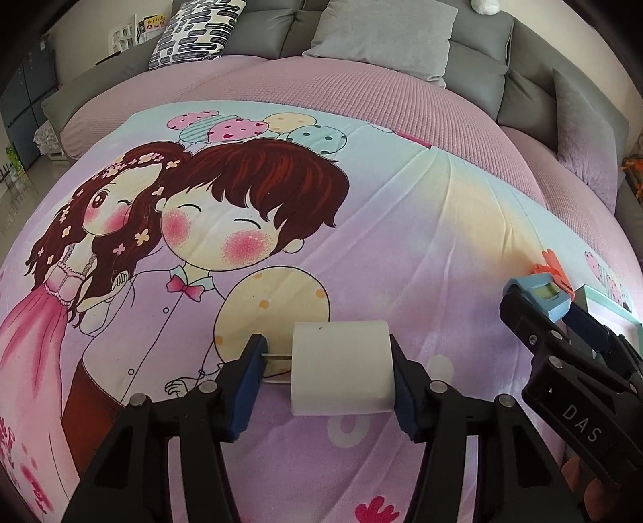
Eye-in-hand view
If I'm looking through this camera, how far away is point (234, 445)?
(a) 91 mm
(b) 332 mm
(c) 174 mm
a
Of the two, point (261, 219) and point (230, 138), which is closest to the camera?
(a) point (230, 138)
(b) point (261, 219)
b
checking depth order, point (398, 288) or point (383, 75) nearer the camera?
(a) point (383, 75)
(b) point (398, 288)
b
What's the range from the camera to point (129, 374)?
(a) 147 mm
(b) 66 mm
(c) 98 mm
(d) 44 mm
c
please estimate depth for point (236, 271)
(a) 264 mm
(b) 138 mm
b
